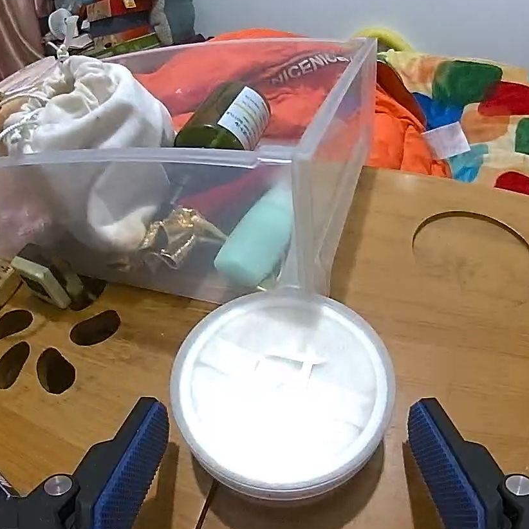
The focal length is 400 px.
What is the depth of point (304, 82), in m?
0.217
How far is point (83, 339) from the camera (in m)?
0.160
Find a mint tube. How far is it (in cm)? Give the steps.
Location: (253, 244)
Endpoints: (240, 220), (285, 253)
Span in pixels = √((285 - 240)² + (253 - 220)²) = 56 px
Physical span ≈ 1.8 cm
Depth = focal length × physical span / span in pixels = 400 × 1.8 / 56 = 12.9 cm
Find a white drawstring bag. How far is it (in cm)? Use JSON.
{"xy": [99, 122], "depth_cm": 14.2}
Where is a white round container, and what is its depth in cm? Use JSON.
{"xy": [282, 392], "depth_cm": 10.6}
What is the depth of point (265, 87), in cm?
22.7
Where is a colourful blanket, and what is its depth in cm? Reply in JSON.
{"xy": [517, 116], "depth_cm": 55.2}
